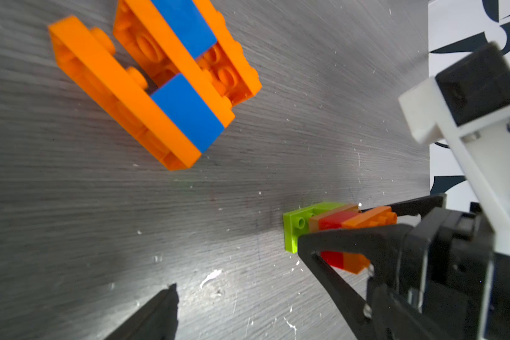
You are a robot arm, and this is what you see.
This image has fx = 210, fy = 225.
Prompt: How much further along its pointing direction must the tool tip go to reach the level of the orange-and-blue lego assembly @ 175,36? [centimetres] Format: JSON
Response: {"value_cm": 5.4}

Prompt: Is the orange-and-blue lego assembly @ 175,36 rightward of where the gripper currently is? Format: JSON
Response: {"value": false}

